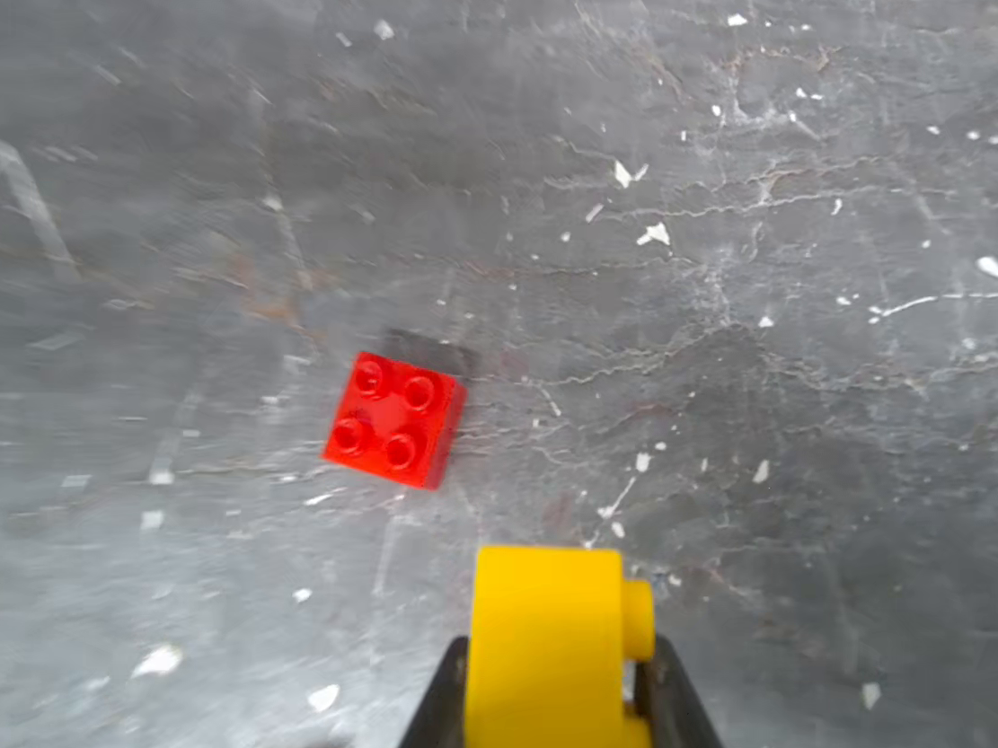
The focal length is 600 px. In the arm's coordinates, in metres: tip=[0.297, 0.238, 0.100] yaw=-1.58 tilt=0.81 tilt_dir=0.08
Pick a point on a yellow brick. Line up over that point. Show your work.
Yellow brick: pixel (540, 712)
Where the gripper would land: (571, 663)
Error right in the picture ≈ -0.002 m
Error up in the picture ≈ -0.002 m
Picture right, in the arm's axes = (cos(yaw), sin(yaw)) = (cos(-1.58), sin(-1.58)) = (-0.009, -1.000)
Picture up, in the arm's axes = (-sin(yaw), cos(yaw)) = (1.000, -0.009)
Move = error right × picture right + error up × picture up = -0.002 × (-0.009, -1.000) + (-0.002) × (1.000, -0.009) = (-0.002, 0.002) m
Target = tip + move = (0.297, 0.238) + (-0.002, 0.002) = (0.295, 0.240) m
Distance to move = √((-0.002)² + 0.002²) = 0.003 m
Already lined up (within 0.02 m)? 0.003 < 0.02, so yes
